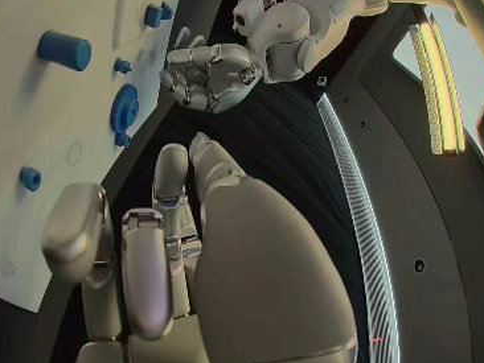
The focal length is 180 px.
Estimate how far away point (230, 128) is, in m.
1.023
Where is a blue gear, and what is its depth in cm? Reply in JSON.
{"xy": [124, 108], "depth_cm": 21.9}
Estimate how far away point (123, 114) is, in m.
0.222
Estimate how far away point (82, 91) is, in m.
0.135
